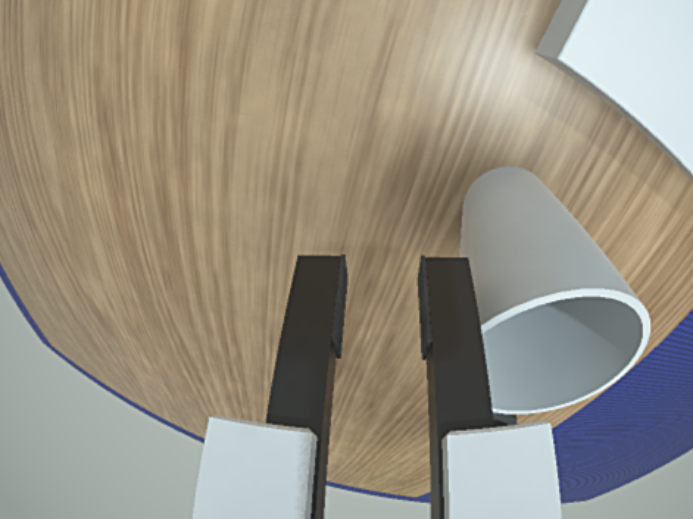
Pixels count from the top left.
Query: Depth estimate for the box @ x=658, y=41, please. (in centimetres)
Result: Around 9.4 cm.
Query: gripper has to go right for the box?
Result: yes
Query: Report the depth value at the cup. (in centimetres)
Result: I'd say 9.5 cm.
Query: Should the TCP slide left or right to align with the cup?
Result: right
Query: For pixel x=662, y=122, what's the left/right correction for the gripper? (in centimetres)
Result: Probably 13.7 cm right.
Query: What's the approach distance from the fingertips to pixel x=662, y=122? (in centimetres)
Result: 5.9 cm in the pointing direction.
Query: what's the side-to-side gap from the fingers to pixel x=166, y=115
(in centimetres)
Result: It comes to 15.1 cm left.
